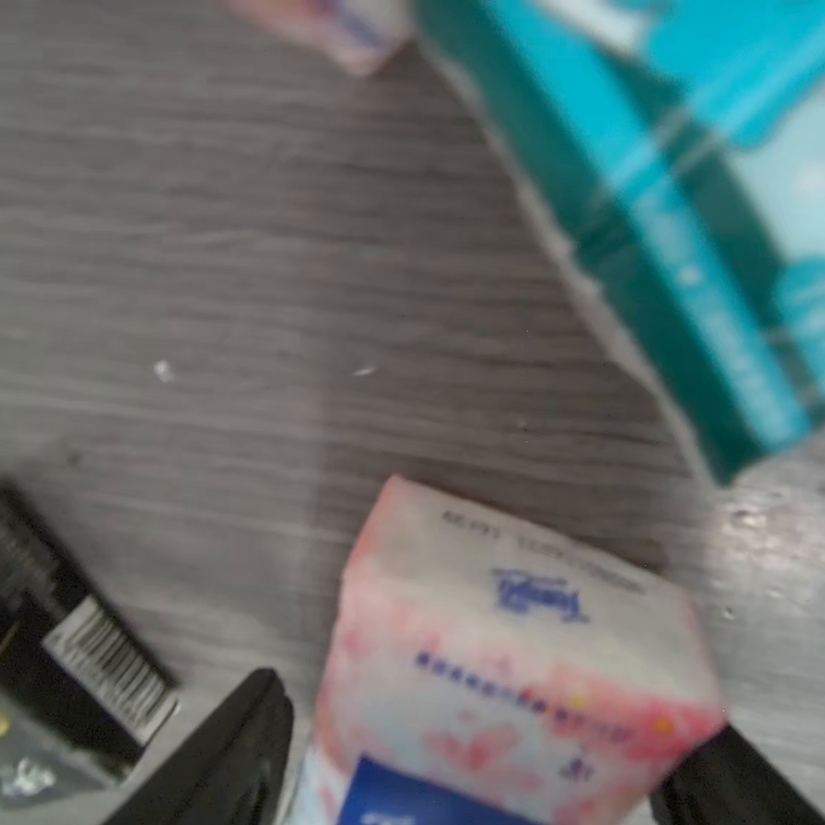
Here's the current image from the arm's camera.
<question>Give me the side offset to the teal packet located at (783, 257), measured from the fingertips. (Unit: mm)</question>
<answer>right 27 mm</answer>
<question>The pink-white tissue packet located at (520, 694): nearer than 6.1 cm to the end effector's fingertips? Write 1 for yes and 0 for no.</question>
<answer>1</answer>
